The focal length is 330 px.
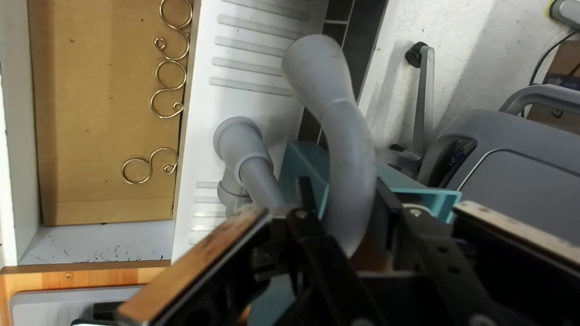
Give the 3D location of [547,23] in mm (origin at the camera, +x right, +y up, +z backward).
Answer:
(974, 532, -1262)

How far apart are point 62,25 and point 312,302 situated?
1.354 feet

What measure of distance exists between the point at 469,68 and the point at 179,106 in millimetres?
1197

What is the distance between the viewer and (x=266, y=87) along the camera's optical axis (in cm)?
33.4

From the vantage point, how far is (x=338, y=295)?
7.7 cm

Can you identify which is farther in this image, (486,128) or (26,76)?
(486,128)

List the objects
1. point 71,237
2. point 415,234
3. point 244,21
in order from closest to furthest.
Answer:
point 415,234 < point 244,21 < point 71,237

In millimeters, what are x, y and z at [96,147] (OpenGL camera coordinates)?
(-243, 20, -418)

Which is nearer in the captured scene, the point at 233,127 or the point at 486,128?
the point at 233,127

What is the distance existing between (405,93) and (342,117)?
1145 mm

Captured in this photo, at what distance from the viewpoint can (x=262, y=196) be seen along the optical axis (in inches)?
10.11

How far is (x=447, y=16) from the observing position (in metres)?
1.142

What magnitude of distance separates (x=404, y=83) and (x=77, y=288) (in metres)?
1.135

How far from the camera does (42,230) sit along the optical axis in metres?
0.419

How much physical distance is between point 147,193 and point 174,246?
12.7cm

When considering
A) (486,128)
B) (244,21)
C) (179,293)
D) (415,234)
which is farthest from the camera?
(486,128)

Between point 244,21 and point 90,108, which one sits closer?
point 244,21

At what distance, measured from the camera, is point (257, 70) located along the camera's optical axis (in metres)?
0.327

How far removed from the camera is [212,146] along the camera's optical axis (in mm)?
334

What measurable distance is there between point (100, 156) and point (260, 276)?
38.5 cm

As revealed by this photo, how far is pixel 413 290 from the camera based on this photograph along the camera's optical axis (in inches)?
3.59

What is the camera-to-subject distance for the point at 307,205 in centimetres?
13.5

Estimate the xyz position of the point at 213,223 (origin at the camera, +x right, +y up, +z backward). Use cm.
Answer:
(-8.5, -6.6, -36.6)
